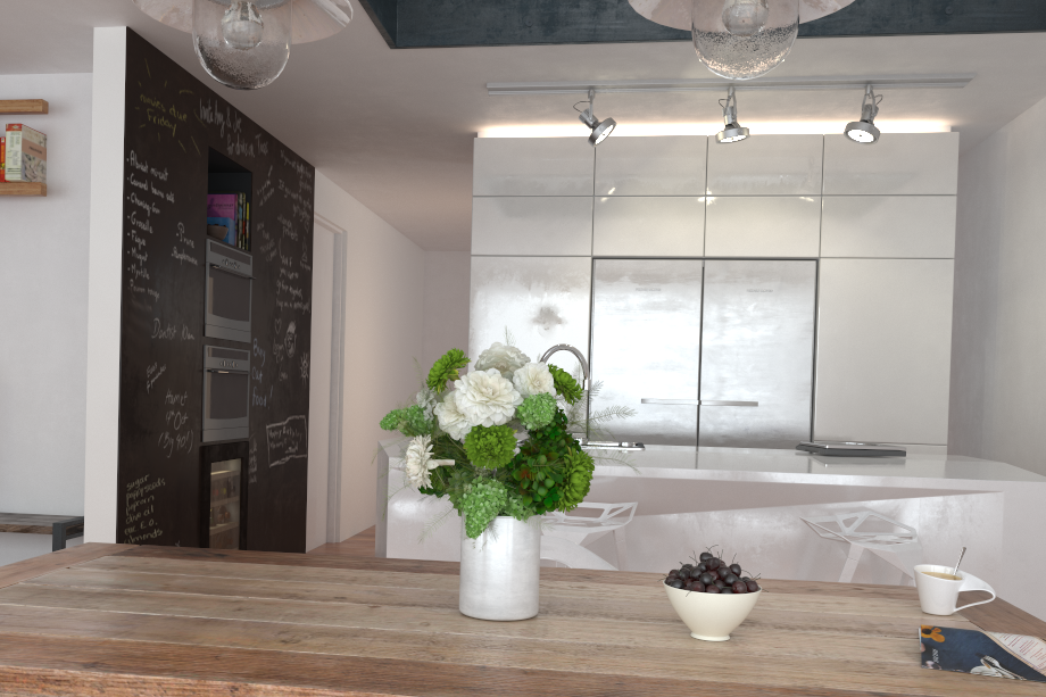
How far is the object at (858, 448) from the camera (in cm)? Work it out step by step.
Edge pixels: (795, 448), (906, 451)
Real span ≈ 42.1 cm
Span in the image = √((906 - 795)² + (451 - 448)²) = 111 px
Focal length ≈ 1010 px
Distance from the camera = focal length · real span / span in the image = 1010 · 42.1 / 111 = 383.1 cm
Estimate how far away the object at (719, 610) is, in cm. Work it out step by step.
Edge pixels: (665, 587), (762, 591)
Real span ≈ 14.9 cm
Span in the image = √((762 - 665)² + (591 - 587)²) = 97 px
Distance from the camera = focal length · real span / span in the image = 1010 · 14.9 / 97 = 155.1 cm
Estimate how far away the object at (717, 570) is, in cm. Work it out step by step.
Edge pixels: (663, 581), (760, 588)
Real span ≈ 14.9 cm
Span in the image = √((760 - 663)² + (588 - 581)²) = 97 px
Distance from the camera = focal length · real span / span in the image = 1010 · 14.9 / 97 = 155.1 cm
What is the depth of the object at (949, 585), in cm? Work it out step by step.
Edge pixels: (917, 590), (994, 590)
Real span ≈ 13.4 cm
Span in the image = 994 - 917 = 77 px
Distance from the camera = focal length · real span / span in the image = 1010 · 13.4 / 77 = 175.8 cm
